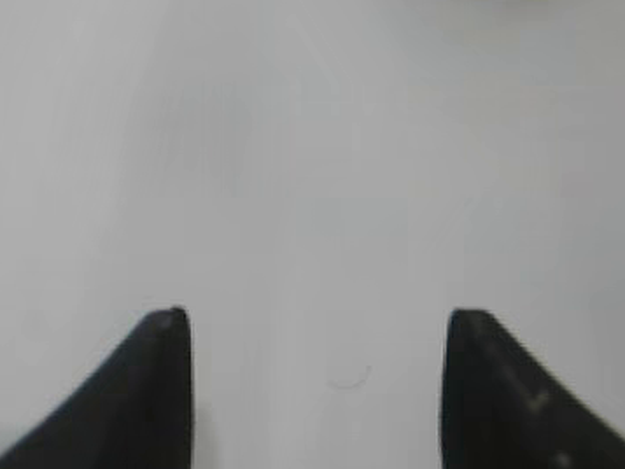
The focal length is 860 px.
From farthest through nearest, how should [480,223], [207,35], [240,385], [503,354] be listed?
[207,35] > [480,223] > [240,385] > [503,354]

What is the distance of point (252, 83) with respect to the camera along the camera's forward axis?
394 millimetres

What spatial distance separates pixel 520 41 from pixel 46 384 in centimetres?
27.7

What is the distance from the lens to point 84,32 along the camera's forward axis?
0.405 metres

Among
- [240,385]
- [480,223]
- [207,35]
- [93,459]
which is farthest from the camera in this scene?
[207,35]

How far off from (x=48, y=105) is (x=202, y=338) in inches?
5.31

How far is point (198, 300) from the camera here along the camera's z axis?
0.326 meters

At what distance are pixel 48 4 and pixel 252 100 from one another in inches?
4.67

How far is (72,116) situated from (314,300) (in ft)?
0.451

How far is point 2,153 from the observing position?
0.358 metres

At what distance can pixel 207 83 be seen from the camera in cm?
39.2

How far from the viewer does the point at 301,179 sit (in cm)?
36.4

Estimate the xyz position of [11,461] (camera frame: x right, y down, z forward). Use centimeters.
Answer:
(-2.8, 2.1, 8.3)

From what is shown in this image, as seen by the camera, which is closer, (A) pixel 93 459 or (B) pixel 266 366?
(A) pixel 93 459

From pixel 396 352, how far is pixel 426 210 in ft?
0.222

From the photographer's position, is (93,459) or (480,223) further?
(480,223)

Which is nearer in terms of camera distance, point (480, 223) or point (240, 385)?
point (240, 385)

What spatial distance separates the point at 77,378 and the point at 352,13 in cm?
22.9

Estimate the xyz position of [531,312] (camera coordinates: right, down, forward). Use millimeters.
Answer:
(83, 29, 336)

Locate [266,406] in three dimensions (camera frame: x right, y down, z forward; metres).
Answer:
(-0.016, 0.059, 0.305)

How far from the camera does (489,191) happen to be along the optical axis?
37.0 cm

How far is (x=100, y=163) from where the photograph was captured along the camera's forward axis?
14.16 inches

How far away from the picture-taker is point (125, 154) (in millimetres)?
363
